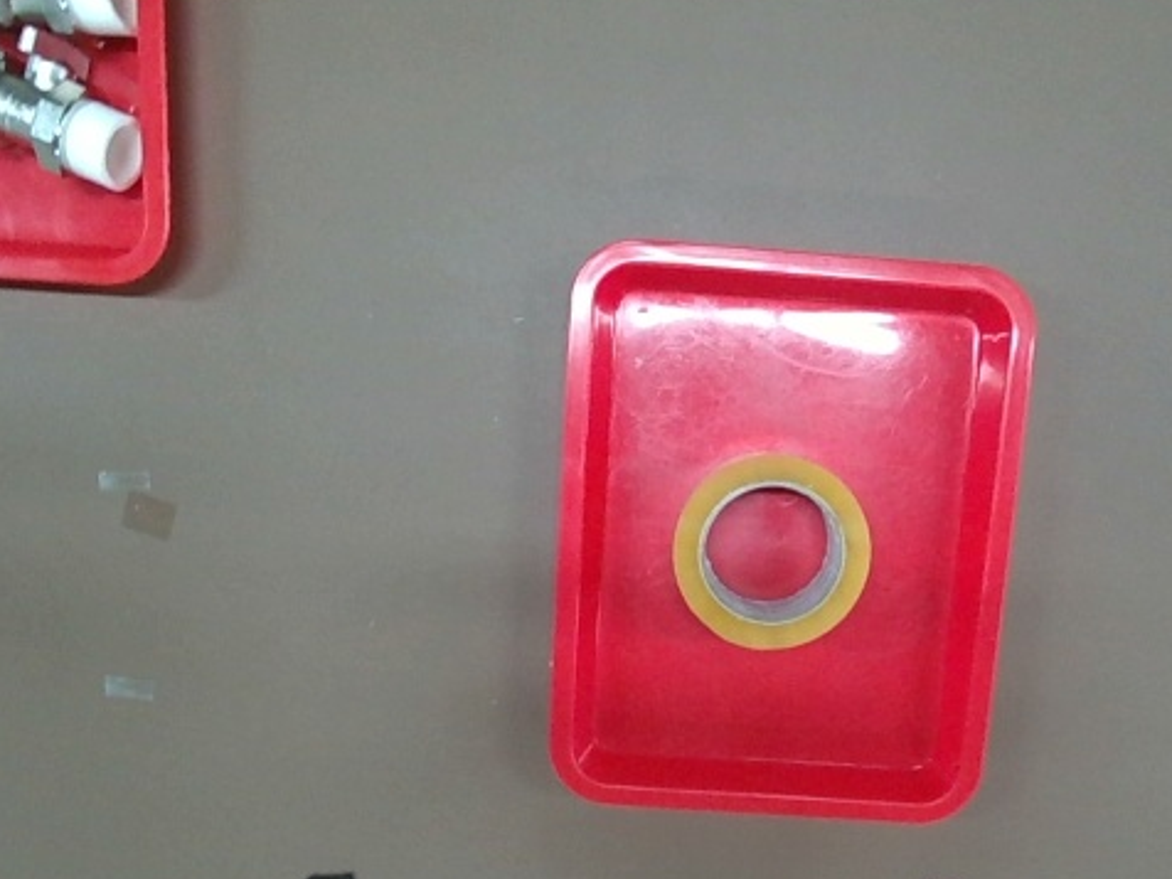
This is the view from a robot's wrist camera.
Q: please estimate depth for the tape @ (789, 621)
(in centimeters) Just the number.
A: 55.5
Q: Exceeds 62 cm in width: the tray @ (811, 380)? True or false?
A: False
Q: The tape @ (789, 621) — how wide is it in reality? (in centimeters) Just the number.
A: 11.4
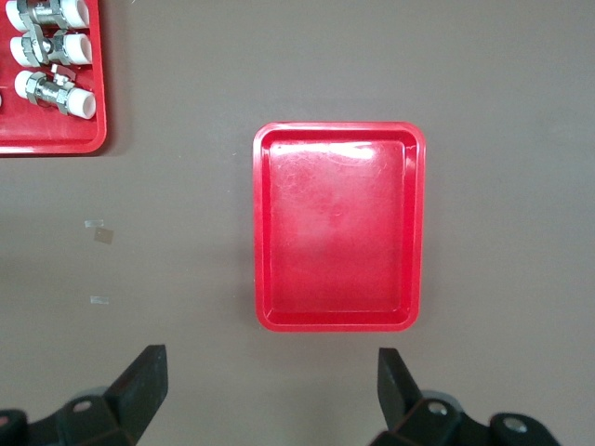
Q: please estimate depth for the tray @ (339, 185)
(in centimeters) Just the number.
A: 58.1
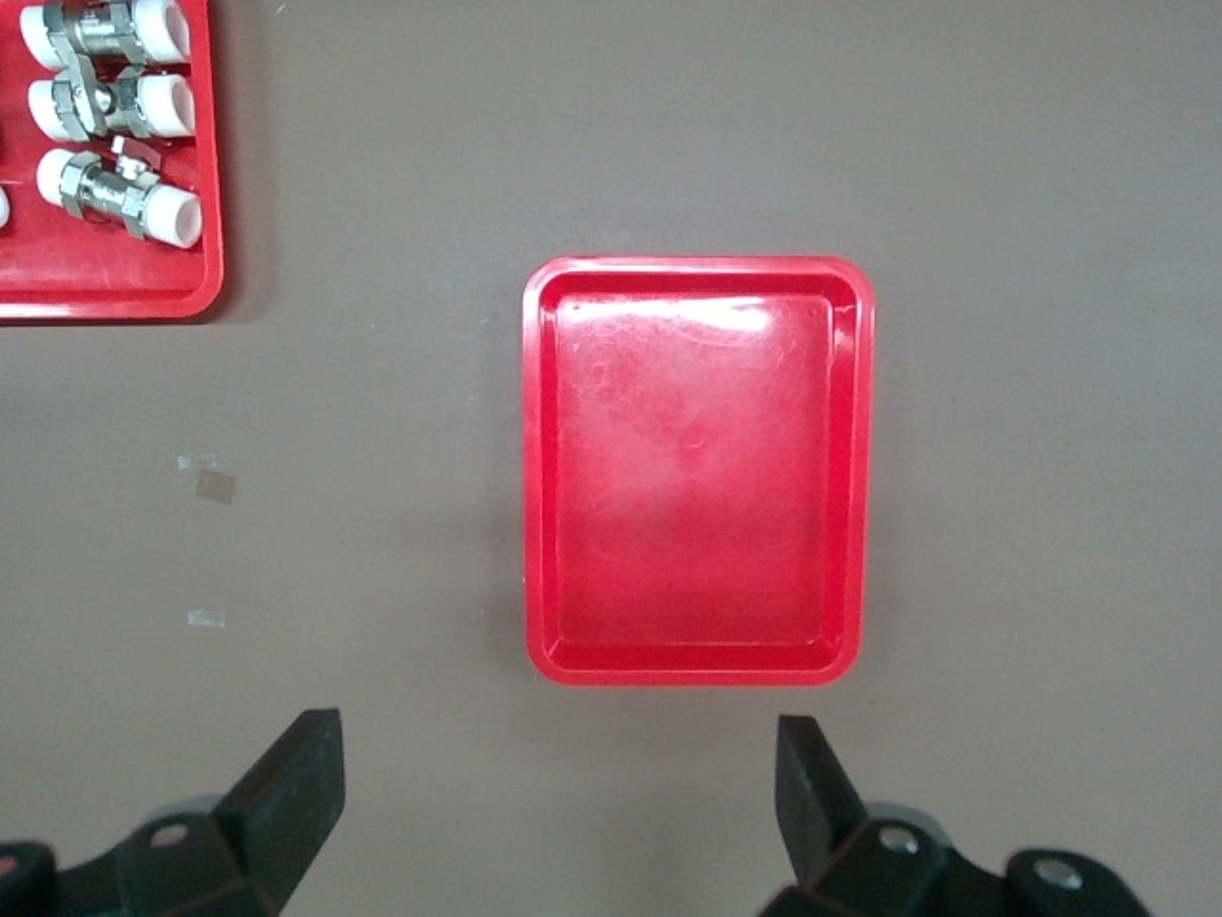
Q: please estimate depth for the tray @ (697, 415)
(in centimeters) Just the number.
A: 58.7
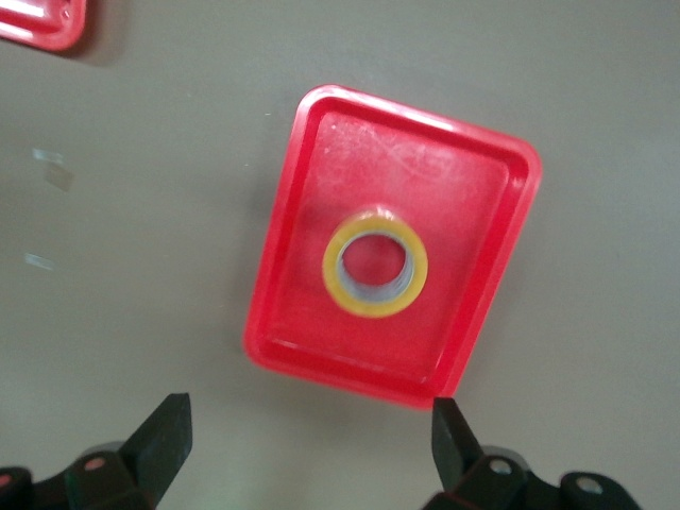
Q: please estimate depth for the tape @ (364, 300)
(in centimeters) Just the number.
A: 46.2
